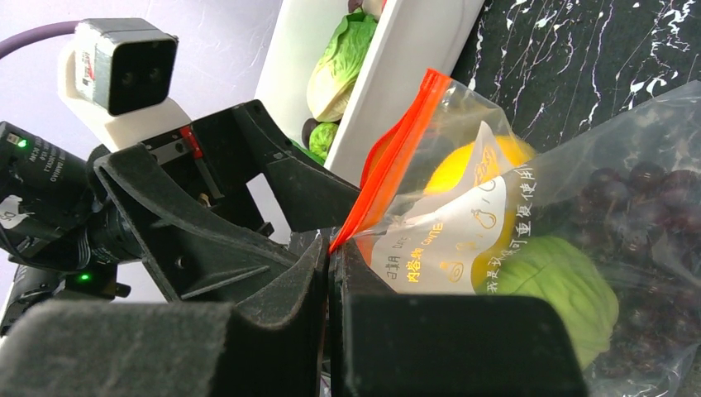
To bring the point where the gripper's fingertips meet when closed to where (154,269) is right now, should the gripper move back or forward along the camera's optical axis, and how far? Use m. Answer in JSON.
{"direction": "forward", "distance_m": 0.021}

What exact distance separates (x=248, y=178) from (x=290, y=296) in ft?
0.560

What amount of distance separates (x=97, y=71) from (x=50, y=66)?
517 millimetres

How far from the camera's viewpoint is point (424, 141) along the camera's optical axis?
0.165 m

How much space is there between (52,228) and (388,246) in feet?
0.674

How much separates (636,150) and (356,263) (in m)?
0.309

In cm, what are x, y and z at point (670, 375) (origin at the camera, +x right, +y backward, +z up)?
(23.5, -26.1, -12.8)

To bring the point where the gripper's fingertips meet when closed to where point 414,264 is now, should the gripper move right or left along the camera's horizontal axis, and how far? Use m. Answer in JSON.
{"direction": "right", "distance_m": 0.035}

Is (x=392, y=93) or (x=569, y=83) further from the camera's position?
(x=392, y=93)

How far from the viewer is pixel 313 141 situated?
597 millimetres

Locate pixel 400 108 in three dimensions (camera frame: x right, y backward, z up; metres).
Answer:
(0.060, -0.430, 0.112)

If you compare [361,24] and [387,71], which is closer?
[387,71]

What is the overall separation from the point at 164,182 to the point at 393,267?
114 mm

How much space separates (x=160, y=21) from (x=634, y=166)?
27.46 inches

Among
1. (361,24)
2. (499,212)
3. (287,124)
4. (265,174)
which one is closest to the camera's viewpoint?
(499,212)

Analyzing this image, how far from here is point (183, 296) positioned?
0.175 meters

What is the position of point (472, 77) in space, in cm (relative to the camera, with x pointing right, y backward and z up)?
(14.9, -43.8, 15.3)

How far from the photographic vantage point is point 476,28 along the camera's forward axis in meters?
0.441

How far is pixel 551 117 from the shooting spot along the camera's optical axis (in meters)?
0.353

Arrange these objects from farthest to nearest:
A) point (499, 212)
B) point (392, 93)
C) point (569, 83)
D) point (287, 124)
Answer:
point (287, 124), point (392, 93), point (569, 83), point (499, 212)

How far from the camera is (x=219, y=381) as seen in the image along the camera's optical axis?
0.128ft

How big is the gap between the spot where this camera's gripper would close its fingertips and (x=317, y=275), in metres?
0.045

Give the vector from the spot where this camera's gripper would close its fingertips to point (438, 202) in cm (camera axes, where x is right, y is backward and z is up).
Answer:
(4.6, -0.7, 1.7)

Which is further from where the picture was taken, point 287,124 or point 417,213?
point 287,124

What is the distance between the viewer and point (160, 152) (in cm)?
19.5

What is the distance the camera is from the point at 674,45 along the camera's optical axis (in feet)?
0.926

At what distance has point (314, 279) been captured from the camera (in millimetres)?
99
